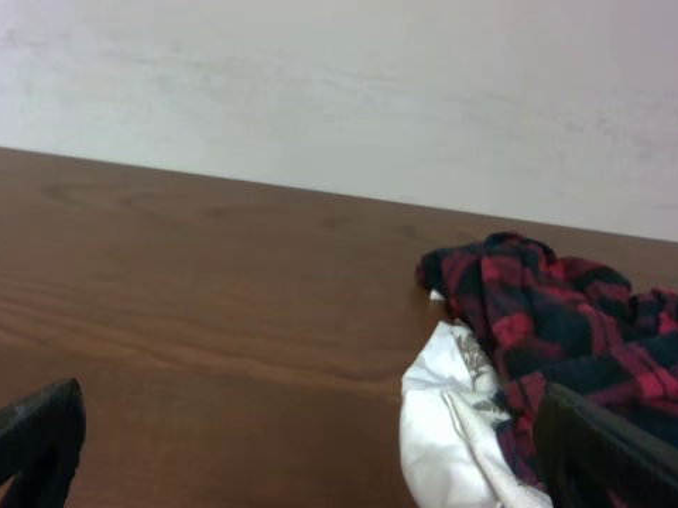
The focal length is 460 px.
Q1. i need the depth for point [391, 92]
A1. 0.557 m

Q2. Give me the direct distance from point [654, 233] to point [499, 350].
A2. 0.478 m

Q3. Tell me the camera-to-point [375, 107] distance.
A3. 0.566 m

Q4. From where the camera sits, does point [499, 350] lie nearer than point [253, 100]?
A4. yes

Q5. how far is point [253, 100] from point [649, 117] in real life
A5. 0.476 m

